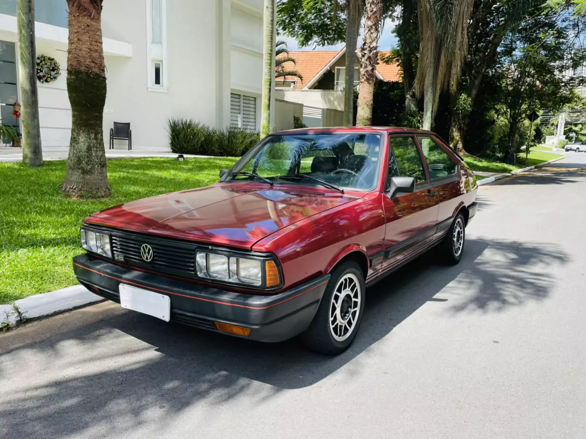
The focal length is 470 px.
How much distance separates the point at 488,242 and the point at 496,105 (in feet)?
64.7

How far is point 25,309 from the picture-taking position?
12.6 ft

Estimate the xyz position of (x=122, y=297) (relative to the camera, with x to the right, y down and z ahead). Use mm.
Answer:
(-1158, 530, 3199)

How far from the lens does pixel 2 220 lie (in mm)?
5815

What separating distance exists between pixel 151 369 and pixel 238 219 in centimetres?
116

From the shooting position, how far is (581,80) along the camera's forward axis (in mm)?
22899

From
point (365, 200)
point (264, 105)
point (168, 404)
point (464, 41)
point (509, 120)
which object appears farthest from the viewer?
point (509, 120)

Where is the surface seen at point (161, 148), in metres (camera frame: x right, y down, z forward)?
(-4.65, -2.51, 16.71)

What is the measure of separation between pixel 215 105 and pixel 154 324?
15294mm

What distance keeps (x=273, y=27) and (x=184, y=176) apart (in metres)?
3.83

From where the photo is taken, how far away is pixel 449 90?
21.4 m

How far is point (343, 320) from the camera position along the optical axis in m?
3.40

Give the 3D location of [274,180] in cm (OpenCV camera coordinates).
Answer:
(-16, -35, 425)

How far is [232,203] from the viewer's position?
3579mm

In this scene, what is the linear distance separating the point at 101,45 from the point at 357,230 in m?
5.52

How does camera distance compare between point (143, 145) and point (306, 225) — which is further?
point (143, 145)

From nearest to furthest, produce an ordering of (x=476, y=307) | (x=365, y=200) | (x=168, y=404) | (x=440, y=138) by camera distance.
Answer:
(x=168, y=404) < (x=365, y=200) < (x=476, y=307) < (x=440, y=138)

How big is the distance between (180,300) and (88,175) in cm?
507

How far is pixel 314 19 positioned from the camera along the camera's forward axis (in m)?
26.4

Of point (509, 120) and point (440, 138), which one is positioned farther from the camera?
point (509, 120)

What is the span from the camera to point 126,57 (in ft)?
52.2

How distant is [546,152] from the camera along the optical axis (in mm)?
47488

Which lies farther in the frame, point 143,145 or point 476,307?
point 143,145
